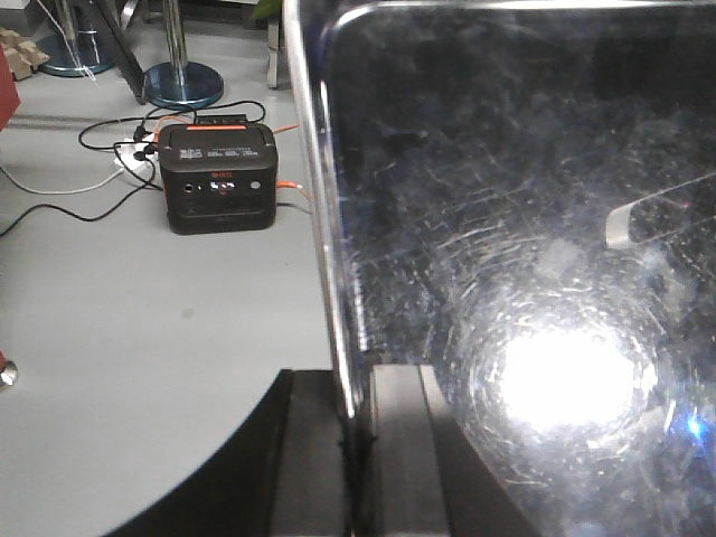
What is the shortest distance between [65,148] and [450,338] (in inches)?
82.49

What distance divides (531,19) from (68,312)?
1530mm

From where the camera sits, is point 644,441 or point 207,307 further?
point 207,307

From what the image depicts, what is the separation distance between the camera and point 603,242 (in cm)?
18.7

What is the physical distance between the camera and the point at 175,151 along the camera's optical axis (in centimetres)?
168.6

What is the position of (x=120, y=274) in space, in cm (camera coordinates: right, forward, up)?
(-64.1, 158.3, -8.5)

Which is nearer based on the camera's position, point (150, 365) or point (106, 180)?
point (150, 365)

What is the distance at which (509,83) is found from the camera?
0.635 feet

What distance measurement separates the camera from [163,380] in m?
1.32

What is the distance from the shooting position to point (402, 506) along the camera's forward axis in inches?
2.98

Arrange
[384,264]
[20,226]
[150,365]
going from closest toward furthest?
[384,264] < [150,365] < [20,226]

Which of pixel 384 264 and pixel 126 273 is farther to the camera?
pixel 126 273

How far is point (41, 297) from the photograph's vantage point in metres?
1.52

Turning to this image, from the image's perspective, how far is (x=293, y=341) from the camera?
149.5cm

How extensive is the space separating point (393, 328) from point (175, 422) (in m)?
1.23

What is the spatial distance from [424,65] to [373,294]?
0.08 meters

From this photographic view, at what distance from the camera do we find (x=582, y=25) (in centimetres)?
20.8

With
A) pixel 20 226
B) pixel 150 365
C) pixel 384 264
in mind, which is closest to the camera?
pixel 384 264

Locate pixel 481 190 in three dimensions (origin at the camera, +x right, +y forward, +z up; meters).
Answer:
(0.044, 0.180, 0.018)

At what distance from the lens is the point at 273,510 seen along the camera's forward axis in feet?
0.25

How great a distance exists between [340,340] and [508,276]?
0.07 m

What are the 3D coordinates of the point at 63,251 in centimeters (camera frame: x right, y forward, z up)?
(-84.0, 165.9, -1.8)

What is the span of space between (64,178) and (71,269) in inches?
16.70
